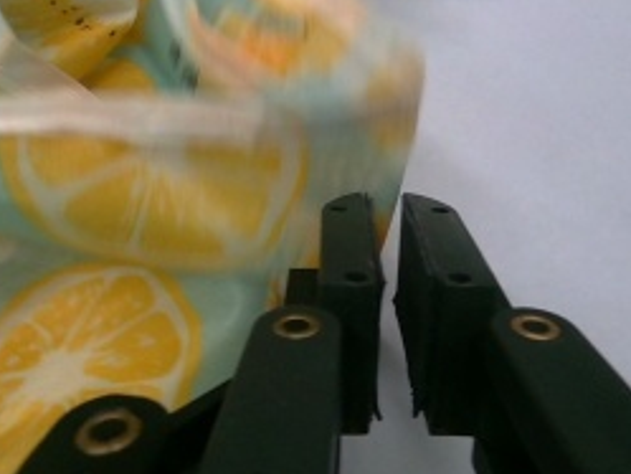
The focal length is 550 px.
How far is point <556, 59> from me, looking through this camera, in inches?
6.5 inches
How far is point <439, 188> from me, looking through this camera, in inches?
5.5 inches
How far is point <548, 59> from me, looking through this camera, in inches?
6.5 inches
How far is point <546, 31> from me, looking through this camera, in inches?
6.7 inches
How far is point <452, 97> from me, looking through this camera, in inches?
6.1 inches
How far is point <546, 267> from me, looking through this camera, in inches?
5.1 inches
